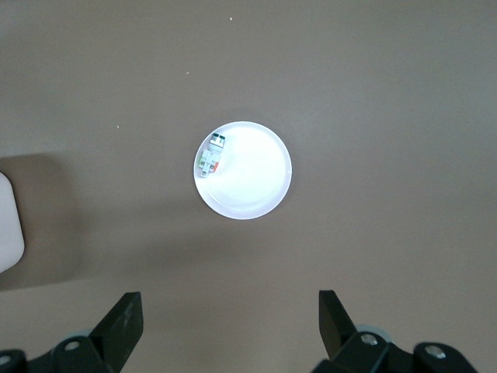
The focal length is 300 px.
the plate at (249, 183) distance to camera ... 58.4 centimeters
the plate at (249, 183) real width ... 18.4 centimeters
